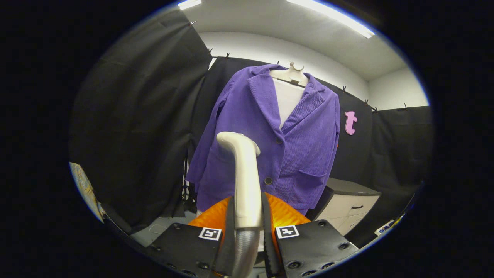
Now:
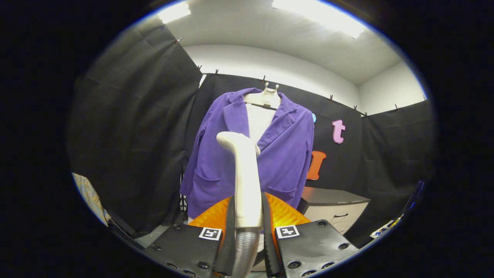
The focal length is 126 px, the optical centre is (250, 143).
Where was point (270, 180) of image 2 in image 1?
[301, 162]
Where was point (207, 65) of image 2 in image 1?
[218, 49]
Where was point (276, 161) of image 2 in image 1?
[307, 140]
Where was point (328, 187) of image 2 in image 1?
[339, 177]
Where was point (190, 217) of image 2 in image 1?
[198, 209]
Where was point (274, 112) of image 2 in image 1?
[303, 89]
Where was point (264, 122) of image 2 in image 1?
[293, 98]
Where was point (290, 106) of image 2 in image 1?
[318, 86]
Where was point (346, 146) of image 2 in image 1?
[357, 139]
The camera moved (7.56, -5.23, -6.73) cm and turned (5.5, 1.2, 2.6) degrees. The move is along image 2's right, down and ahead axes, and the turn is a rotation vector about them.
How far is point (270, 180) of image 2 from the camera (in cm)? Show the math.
Match in image 1: (301, 162)
Lens distortion: too large to triangulate
Depth by eye ≈ 40.3 cm
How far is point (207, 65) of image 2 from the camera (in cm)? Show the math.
Match in image 1: (218, 49)
Lens distortion: too large to triangulate
Depth by eye ≈ 177.4 cm
